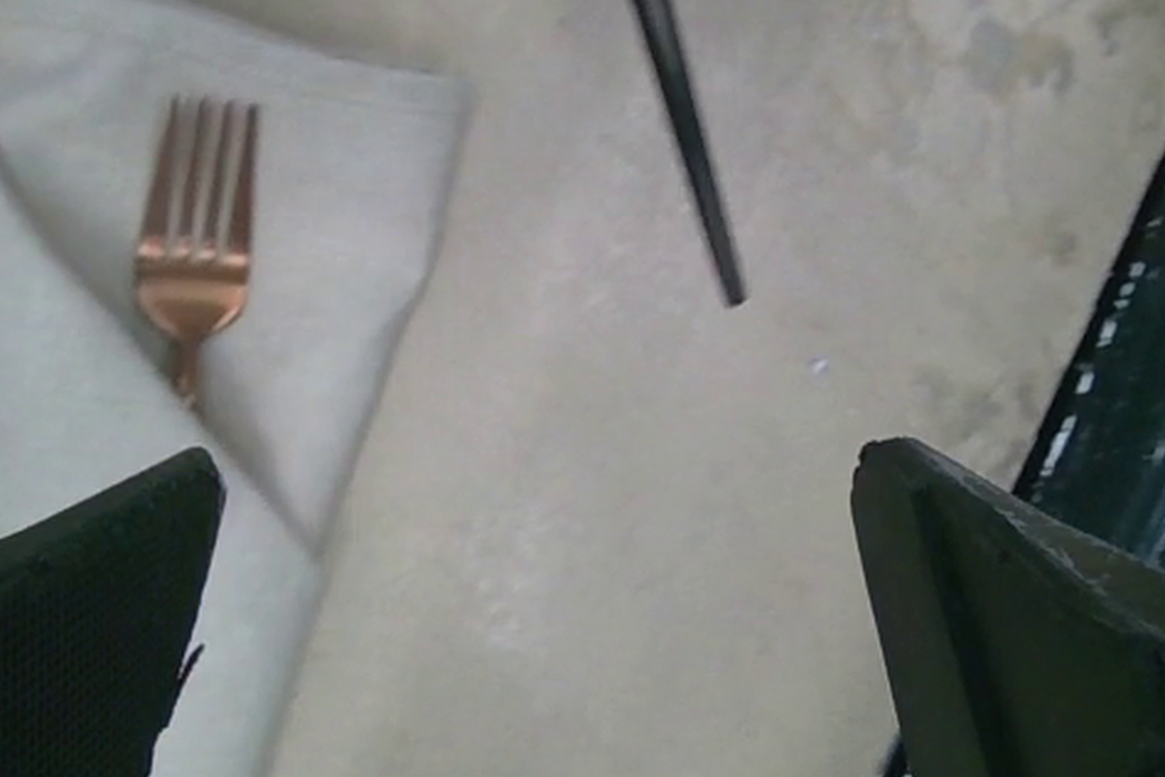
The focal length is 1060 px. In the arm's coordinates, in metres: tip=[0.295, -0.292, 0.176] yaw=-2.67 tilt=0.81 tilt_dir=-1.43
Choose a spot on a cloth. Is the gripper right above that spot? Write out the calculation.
Cloth: at (15, 72)
Where the gripper would land: (400, 336)
Error right in the picture ≈ -0.089 m
Error up in the picture ≈ 0.066 m
Picture right, in the arm's axes = (cos(yaw), sin(yaw)) = (cos(-2.67), sin(-2.67)) = (-0.891, -0.454)
Picture up, in the arm's axes = (-sin(yaw), cos(yaw)) = (0.454, -0.891)
Move = error right × picture right + error up × picture up = -0.089 × (-0.891, -0.454) + 0.066 × (0.454, -0.891) = (0.109, -0.018) m
New position = tip + move = (0.295, -0.292) + (0.109, -0.018) = (0.404, -0.310) m
Distance to move = √(0.109² + (-0.018)²) = 0.110 m
Lined up (within 0.02 m)? 0.110 ≥ 0.02, so no
